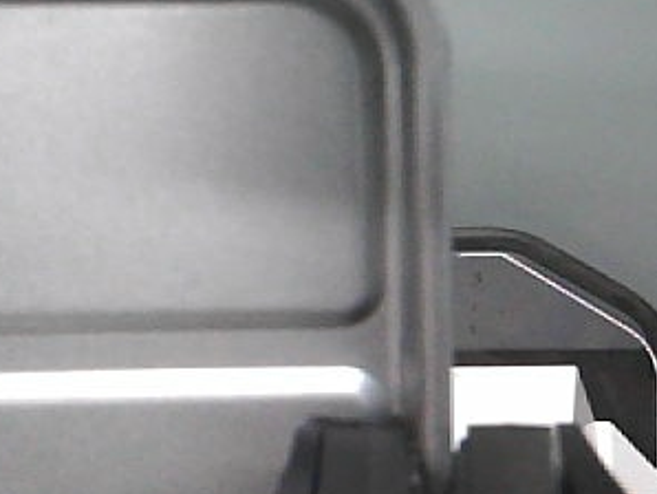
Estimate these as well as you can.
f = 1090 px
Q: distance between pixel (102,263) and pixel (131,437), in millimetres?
22 millimetres
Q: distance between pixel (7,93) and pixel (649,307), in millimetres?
1013 millimetres
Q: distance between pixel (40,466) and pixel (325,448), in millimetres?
46 millimetres
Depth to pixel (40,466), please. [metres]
0.143 metres
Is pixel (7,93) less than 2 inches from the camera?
no
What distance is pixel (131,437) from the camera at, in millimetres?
141 millimetres
